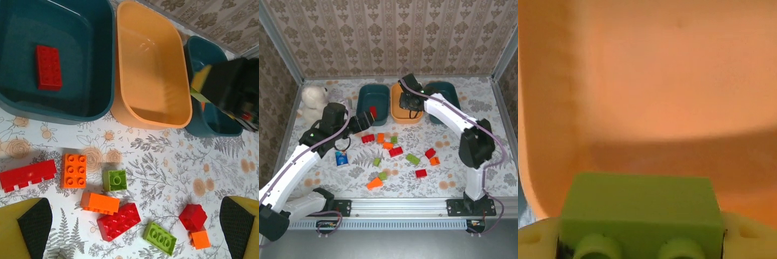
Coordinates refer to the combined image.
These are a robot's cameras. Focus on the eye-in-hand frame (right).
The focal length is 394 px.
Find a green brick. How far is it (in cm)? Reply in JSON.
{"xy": [640, 239], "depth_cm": 7.1}
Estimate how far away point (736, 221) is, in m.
0.08
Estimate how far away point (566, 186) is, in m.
0.21
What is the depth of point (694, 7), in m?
0.24
